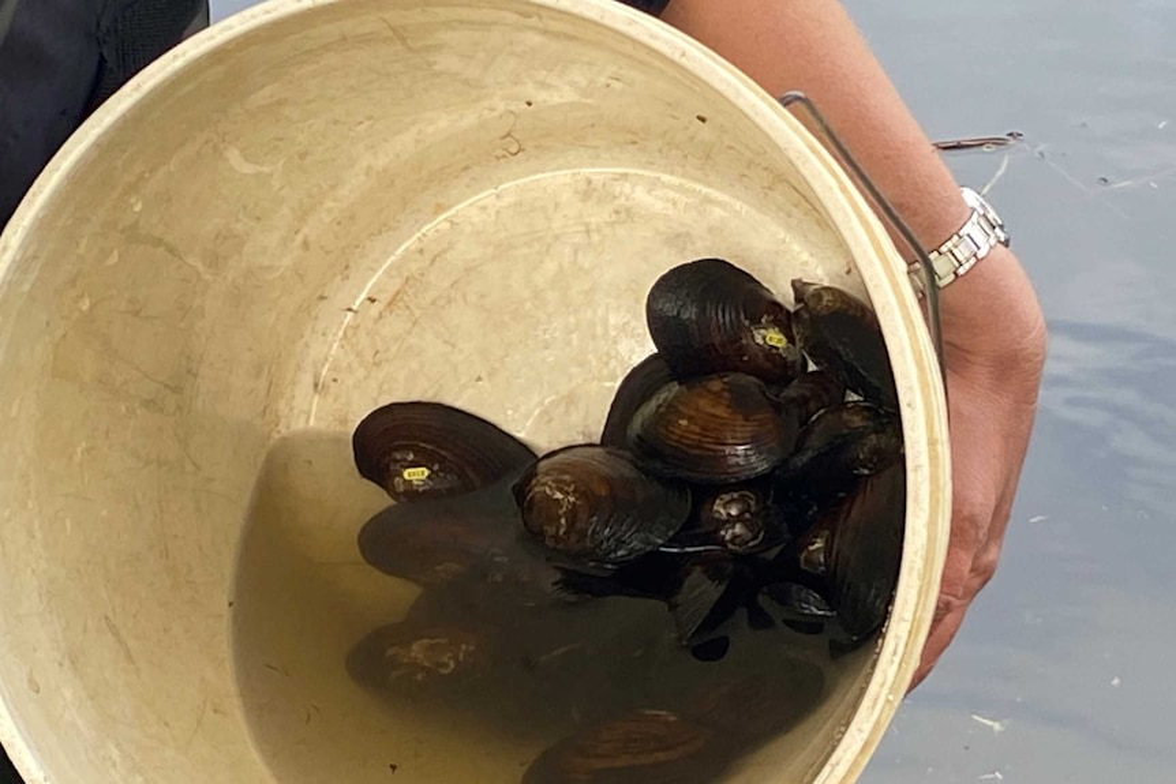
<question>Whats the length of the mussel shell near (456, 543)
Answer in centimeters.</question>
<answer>I'd say 9.0 cm.</answer>
